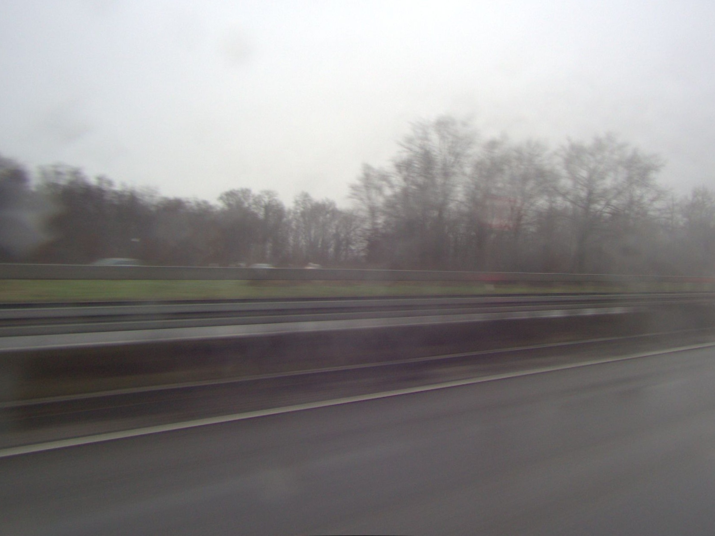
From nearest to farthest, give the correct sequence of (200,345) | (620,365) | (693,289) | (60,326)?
(60,326) → (200,345) → (620,365) → (693,289)

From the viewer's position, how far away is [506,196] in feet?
31.5

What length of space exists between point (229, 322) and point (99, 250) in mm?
1886

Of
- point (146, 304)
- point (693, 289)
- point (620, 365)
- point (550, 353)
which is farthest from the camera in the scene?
point (693, 289)

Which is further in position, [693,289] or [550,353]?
[693,289]

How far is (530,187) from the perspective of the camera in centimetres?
939

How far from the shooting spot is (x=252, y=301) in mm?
6562

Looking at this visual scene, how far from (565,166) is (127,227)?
8.14m

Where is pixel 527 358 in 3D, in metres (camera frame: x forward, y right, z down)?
(7.74, 3.02, 1.54)

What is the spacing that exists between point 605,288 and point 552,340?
4.47m

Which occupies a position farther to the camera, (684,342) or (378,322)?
(684,342)

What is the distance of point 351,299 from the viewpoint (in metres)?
7.46

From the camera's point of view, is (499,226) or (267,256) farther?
(499,226)

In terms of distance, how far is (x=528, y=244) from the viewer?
9460 millimetres

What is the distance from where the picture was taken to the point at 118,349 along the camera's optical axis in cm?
568

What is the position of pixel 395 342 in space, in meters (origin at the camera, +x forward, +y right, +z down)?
(7.27, 0.64, 1.19)

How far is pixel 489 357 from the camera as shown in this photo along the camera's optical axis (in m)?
7.61

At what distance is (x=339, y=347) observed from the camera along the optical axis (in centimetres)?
717

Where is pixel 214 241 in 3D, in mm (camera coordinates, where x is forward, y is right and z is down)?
(6342, -2045, -359)

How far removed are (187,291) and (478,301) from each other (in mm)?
5578

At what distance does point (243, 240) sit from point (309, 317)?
156 centimetres

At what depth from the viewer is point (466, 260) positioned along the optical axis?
10.1m

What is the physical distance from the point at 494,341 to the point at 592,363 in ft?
5.32
